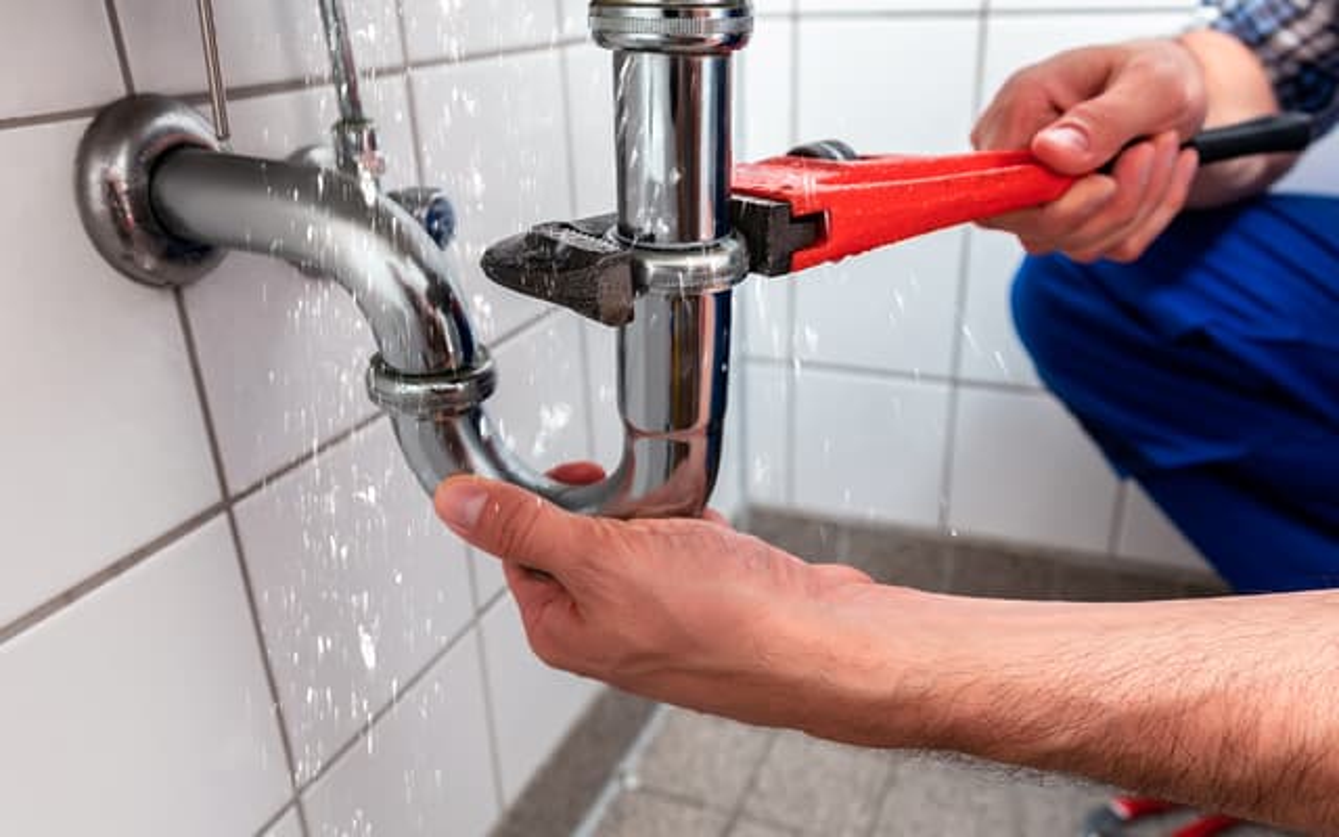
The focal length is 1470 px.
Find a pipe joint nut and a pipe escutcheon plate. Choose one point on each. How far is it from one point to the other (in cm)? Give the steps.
Pipe joint nut: pixel (432, 390), depth: about 51.4 cm
Pipe escutcheon plate: pixel (130, 191), depth: about 49.7 cm
Gap across the image: about 11.9 cm
Depth gap = 51.4 - 49.7 = 1.7 cm
Straight-line distance = sqrt(gap across the image^2 + depth gap^2) = sqrt(11.9^2 + 1.7^2) = 12.0 cm
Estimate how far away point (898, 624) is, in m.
0.55
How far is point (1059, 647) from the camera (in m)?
0.54
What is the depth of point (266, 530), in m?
0.59
